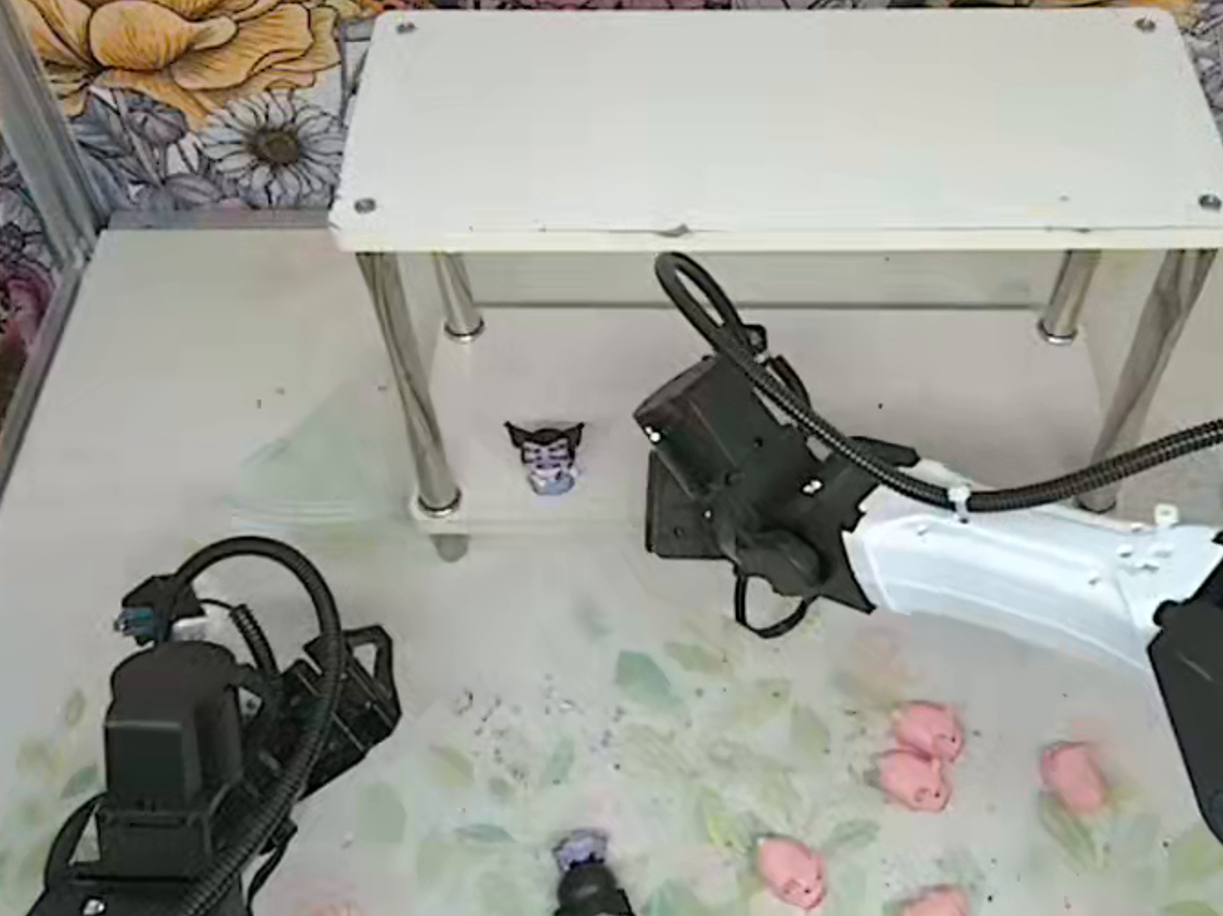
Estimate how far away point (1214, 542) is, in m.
0.561
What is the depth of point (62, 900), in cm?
60.1
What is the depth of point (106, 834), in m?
0.632
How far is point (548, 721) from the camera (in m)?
0.930
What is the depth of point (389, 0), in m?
1.091
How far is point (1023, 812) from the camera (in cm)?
89.7
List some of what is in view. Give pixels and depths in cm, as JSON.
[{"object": "black purple figure toy", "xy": [586, 891], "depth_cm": 83.8}, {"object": "purple black-eared figure toy", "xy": [548, 460], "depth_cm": 93.0}, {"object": "white two-tier shelf", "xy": [459, 141], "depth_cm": 79.6}]
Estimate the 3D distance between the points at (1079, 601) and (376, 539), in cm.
59.2
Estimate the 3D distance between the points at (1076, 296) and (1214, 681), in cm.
56.2
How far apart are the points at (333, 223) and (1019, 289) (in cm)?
64.6
